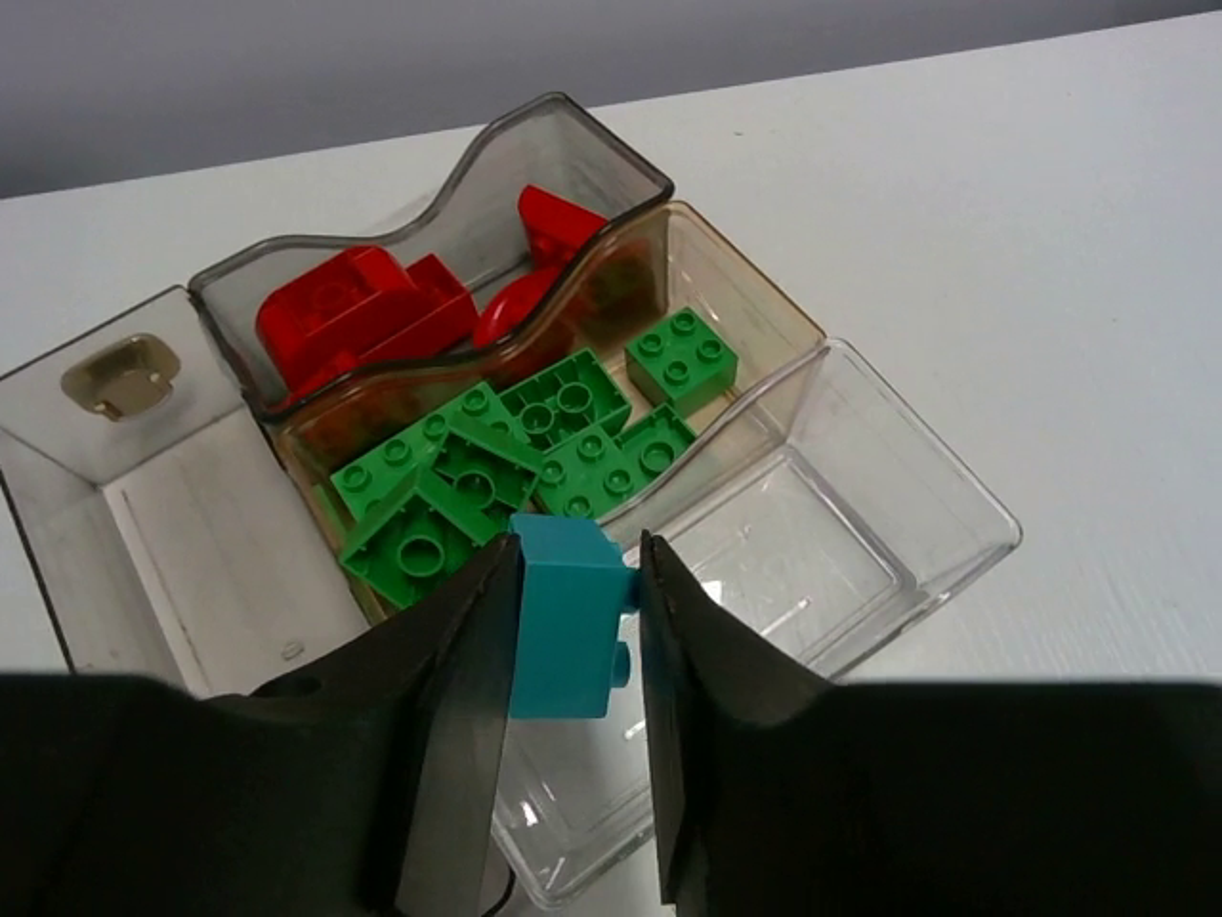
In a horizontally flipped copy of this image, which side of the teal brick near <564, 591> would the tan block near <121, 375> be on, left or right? right
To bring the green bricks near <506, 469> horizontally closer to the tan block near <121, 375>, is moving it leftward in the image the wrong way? no
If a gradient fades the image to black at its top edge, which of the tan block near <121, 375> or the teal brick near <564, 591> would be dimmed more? the tan block
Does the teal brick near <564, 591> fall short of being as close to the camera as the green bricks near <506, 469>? no
